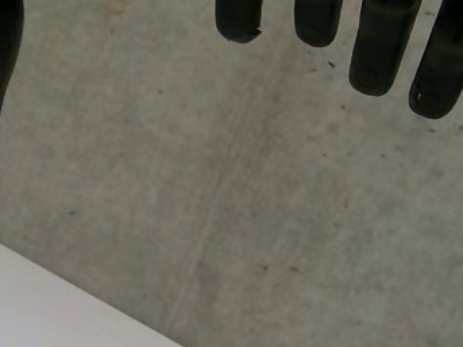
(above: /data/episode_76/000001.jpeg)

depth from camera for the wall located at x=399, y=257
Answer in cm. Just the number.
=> 65.0
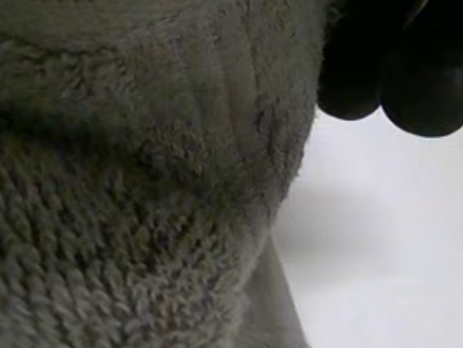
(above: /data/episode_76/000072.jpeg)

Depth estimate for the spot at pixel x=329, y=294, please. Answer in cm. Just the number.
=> 21.8
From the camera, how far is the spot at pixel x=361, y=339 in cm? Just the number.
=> 22.1
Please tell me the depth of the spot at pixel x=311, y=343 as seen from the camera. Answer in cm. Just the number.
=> 20.0
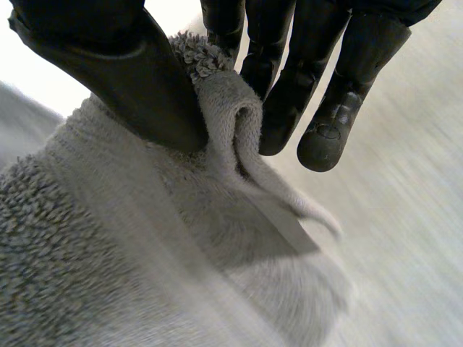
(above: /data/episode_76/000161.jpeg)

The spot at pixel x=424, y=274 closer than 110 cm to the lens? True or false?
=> true
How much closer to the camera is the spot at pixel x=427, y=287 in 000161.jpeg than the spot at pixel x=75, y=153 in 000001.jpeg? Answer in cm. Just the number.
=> 35.8
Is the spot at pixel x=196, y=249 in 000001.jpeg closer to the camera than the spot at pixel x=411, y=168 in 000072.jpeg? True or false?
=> false
